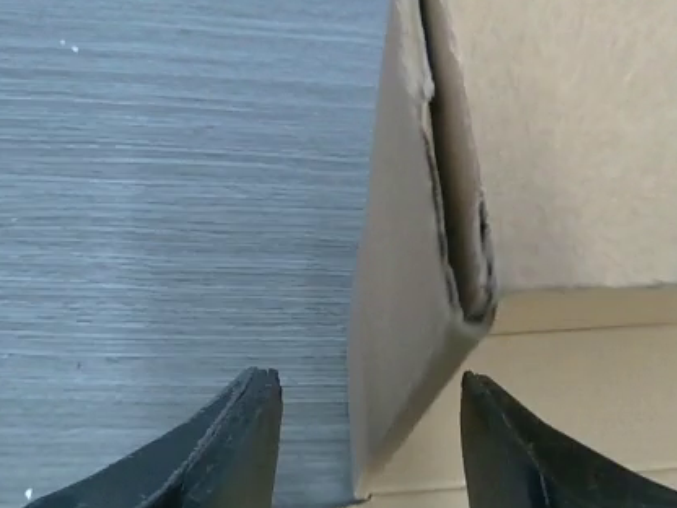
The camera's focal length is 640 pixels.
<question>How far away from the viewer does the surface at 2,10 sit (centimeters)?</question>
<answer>Roughly 30 cm.</answer>
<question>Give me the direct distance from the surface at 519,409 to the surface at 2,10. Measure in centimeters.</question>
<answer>Roughly 29 cm.</answer>
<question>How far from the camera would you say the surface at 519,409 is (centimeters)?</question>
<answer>Roughly 11 cm.</answer>
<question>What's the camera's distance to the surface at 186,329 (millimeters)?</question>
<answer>Roughly 248 mm.</answer>
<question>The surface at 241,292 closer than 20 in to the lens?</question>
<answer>Yes.</answer>
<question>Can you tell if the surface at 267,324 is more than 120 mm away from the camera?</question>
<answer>Yes.</answer>
